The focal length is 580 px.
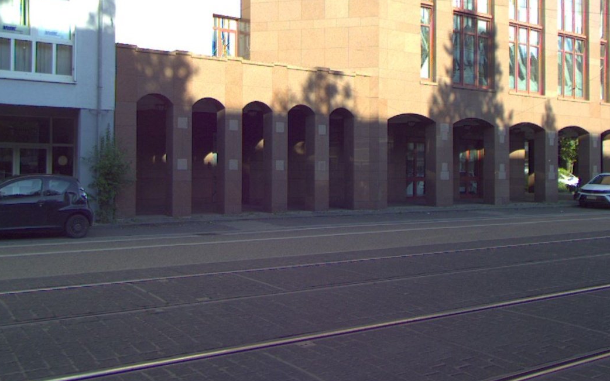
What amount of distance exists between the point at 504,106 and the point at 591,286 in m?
20.0

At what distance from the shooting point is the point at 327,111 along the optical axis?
2064 cm

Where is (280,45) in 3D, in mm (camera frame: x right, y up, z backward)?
(-947, 5384, -22050)

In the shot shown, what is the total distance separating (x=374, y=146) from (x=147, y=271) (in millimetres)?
13801

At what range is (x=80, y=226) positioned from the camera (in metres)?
13.2

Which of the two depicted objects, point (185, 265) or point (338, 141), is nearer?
point (185, 265)

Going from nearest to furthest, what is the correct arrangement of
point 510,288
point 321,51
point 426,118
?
point 510,288 → point 321,51 → point 426,118

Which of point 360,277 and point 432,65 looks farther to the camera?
point 432,65

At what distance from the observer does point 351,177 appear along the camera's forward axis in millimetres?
21476

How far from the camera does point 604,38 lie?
104ft

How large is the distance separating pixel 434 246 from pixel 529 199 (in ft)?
59.9

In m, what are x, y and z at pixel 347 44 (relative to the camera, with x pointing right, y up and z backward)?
(1.58, 5.31, -21.77)

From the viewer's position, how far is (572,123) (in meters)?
30.0

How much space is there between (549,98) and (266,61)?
14.7 m

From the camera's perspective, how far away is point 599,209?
2570 cm

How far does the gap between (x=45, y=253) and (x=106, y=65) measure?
618 cm

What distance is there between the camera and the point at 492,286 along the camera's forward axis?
7.93 meters

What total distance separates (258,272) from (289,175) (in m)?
14.8

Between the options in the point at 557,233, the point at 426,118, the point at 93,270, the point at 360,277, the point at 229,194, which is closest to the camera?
the point at 360,277

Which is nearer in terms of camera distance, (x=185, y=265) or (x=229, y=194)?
(x=185, y=265)

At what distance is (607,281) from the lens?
8.41 meters

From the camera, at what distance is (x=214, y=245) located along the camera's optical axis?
42.4 ft

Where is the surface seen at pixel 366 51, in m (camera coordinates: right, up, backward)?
(2.26, 5.01, -21.69)
